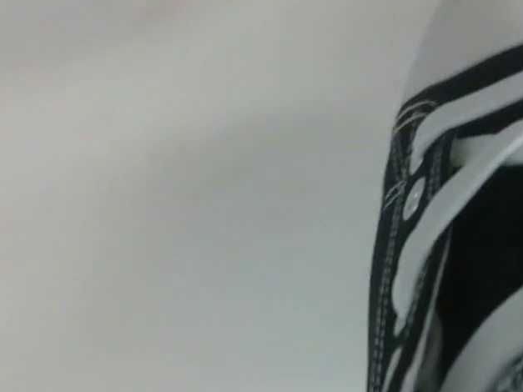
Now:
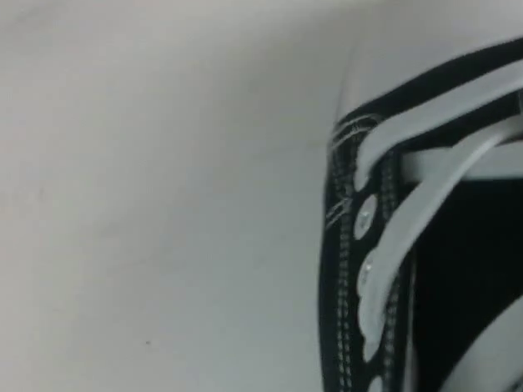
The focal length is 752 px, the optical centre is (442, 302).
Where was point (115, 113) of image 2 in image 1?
[228, 78]
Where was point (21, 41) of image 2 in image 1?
[143, 27]
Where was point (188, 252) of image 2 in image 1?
[302, 183]
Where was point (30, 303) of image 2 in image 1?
[179, 239]
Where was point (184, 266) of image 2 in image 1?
[300, 195]
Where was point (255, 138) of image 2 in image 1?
[345, 85]
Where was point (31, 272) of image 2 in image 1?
[177, 214]
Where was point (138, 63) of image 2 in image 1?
[242, 35]
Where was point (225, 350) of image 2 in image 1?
[340, 258]
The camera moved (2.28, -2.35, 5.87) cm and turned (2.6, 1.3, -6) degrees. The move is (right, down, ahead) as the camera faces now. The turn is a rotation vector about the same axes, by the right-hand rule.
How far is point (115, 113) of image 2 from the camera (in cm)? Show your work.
Same point in image 1: (228, 78)
Lens distortion: small
With the camera's turn undone = (228, 78) rotated by (-2.6, -1.3, 6) degrees = (235, 92)
Disparity in x = 235 - 115 = 120 px
Pixels from centre = 235 - 442 = -207 px
Depth = (focal length * move right - pixels from centre * move ahead) / disparity = (752 * 2.28 - (-207) * 5.87) / 120 = (1714.56 - (-1215.09)) / 120 = 2929.65 / 120 = 24.4 cm
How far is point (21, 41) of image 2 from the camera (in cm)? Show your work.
Same point in image 1: (143, 27)
Lens distortion: small
With the camera's turn undone = (143, 27) rotated by (-2.6, -1.3, 6) degrees = (157, 33)
Disparity in x = 157 - 21 = 136 px
Pixels from centre = 157 - 442 = -285 px
Depth = (focal length * move right - pixels from centre * move ahead) / disparity = (752 * 2.28 - (-285) * 5.87) / 136 = (1714.56 - (-1672.95)) / 136 = 3387.51 / 136 = 24.9 cm
